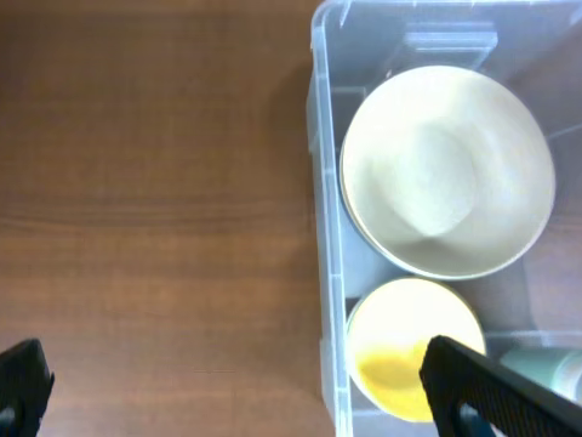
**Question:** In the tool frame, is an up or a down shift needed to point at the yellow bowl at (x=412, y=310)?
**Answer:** down

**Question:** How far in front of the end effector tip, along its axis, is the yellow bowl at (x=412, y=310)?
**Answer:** 23.5 cm

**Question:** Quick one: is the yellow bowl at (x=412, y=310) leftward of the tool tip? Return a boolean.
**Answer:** false

